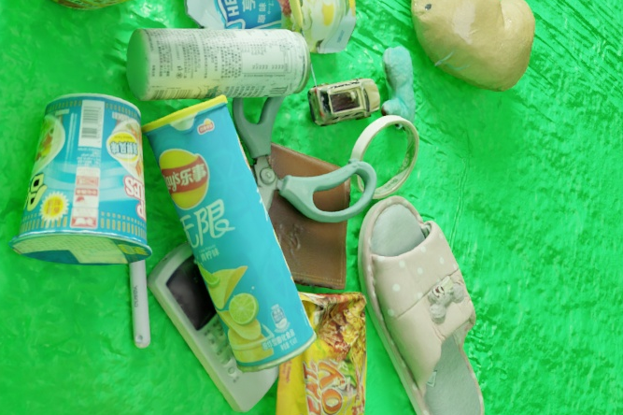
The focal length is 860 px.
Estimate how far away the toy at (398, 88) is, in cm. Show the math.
Edges: (400, 45), (398, 116)
Actual span parallel to the image plane ≈ 7.3 cm
Apparent span = √((400 − 398)² + (116 − 45)²) = 71 px
Depth = focal length × actual span ÷ apparent span = 860 × 7.3 ÷ 71 = 88.4 cm
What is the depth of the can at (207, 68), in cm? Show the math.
Edges: (127, 64), (309, 64)
Actual span parallel to the image plane ≈ 15.2 cm
Apparent span = 309 − 127 = 182 px
Depth = focal length × actual span ÷ apparent span = 860 × 15.2 ÷ 182 = 71.8 cm
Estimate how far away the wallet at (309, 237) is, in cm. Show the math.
Edges: (310, 155), (305, 285)
Actual span parallel to the image plane ≈ 11.9 cm
Apparent span = √((310 − 305)² + (285 − 155)²) = 130 px
Depth = focal length × actual span ÷ apparent span = 860 × 11.9 ÷ 130 = 78.7 cm
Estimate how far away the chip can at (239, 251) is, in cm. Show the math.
Edges: (181, 109), (279, 364)
Actual span parallel to the image plane ≈ 21.7 cm
Apparent span = √((279 − 181)² + (364 − 109)²) = 273 px
Depth = focal length × actual span ÷ apparent span = 860 × 21.7 ÷ 273 = 68.4 cm
